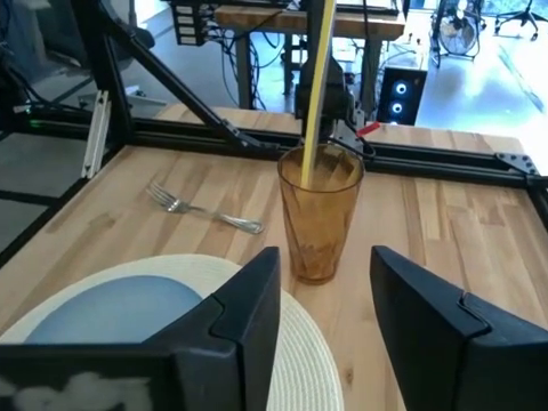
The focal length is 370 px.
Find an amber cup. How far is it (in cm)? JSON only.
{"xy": [319, 204], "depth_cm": 36.7}
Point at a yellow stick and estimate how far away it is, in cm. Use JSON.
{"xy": [308, 155], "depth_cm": 38.2}
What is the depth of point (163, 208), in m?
0.566
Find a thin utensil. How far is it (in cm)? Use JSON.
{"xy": [175, 206], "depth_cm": 56.8}
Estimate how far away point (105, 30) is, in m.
0.568
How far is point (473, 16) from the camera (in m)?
3.530
